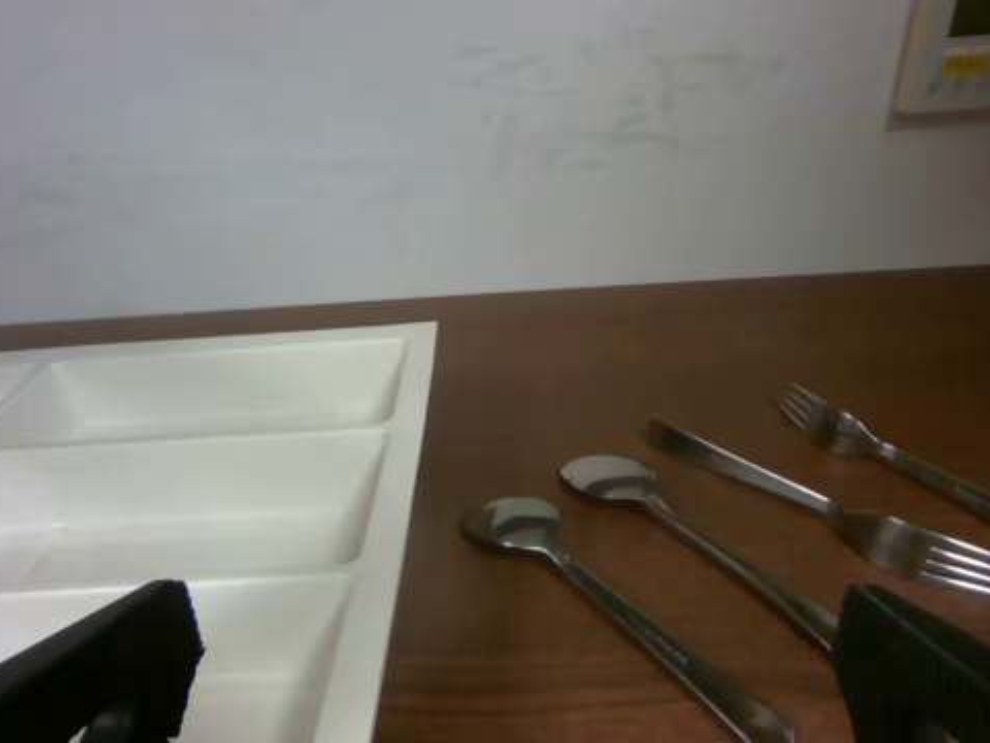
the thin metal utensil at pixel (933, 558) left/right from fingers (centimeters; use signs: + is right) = 20.0
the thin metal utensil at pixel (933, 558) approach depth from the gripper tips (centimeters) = 17.8
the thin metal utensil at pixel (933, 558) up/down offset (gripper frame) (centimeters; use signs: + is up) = -14.0
